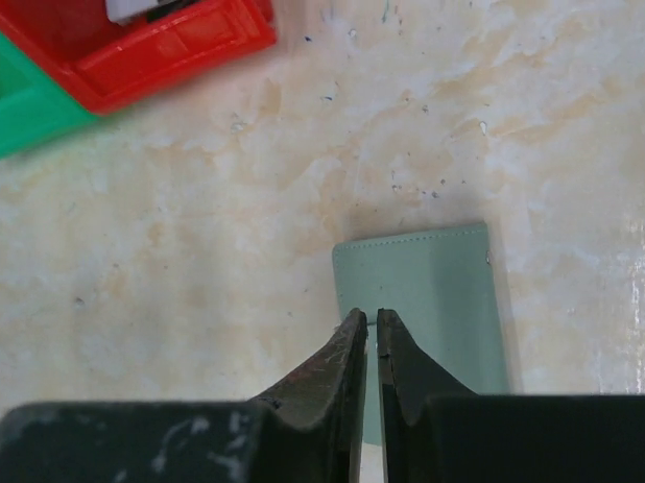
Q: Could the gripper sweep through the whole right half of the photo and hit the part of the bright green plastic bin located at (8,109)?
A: No
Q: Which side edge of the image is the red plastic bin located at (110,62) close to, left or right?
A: Left
